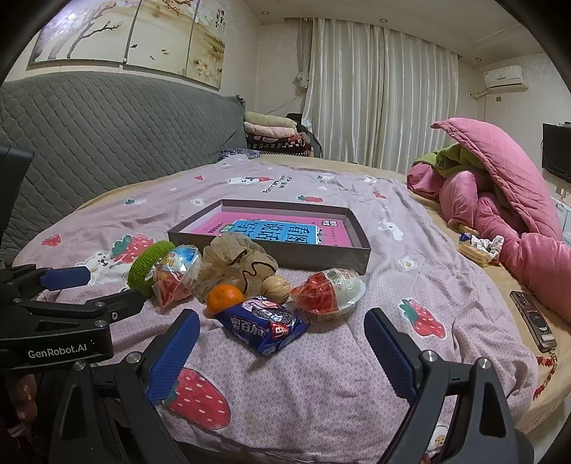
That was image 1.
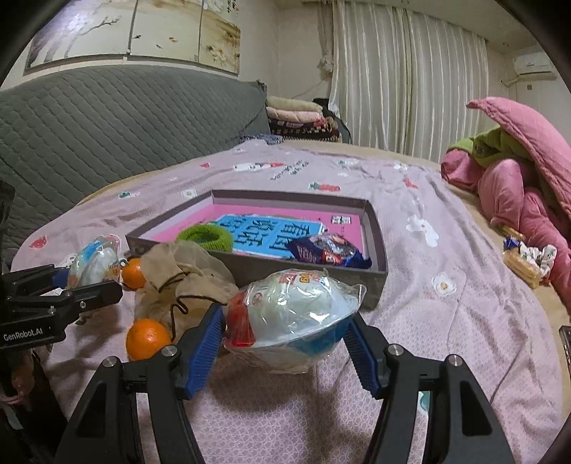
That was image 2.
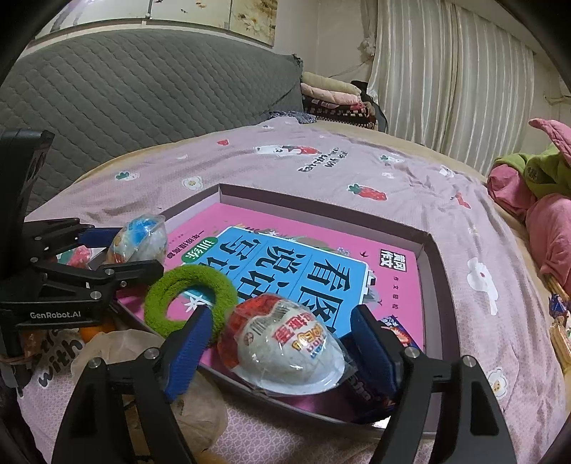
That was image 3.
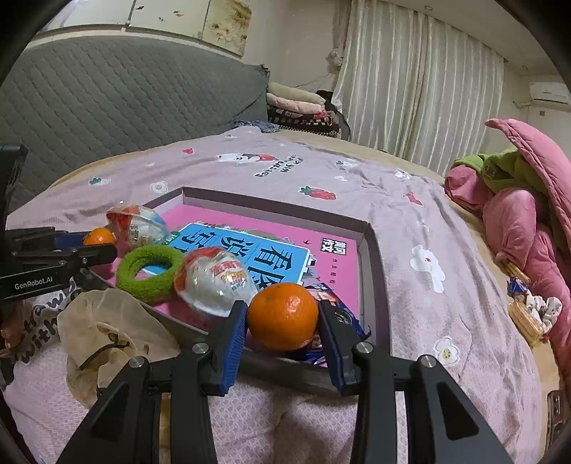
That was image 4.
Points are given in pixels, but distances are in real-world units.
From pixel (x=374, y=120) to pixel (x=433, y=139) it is 30.4 inches.
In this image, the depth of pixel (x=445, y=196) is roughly 25.8 inches.
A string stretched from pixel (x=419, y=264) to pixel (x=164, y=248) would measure 12.4 inches.
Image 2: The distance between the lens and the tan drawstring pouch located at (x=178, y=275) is 6.0 inches.
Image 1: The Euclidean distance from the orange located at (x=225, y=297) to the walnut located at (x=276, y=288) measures 2.3 inches.
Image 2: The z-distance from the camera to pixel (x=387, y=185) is 21.5 inches.
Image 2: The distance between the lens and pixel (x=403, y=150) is 87.3 inches.
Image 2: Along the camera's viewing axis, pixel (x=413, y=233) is 11.8 inches out.
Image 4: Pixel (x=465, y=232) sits 14.5 inches from the camera.
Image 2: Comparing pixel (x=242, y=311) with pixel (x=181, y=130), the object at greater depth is pixel (x=181, y=130).
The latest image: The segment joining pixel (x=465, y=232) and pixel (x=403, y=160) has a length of 42.7 inches.
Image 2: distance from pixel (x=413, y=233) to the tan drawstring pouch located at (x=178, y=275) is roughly 12.7 inches
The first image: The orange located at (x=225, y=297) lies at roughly 8.2 inches from the camera.
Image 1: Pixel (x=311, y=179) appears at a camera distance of 33.1 inches.
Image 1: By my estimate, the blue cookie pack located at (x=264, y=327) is 6.7 inches from the camera.
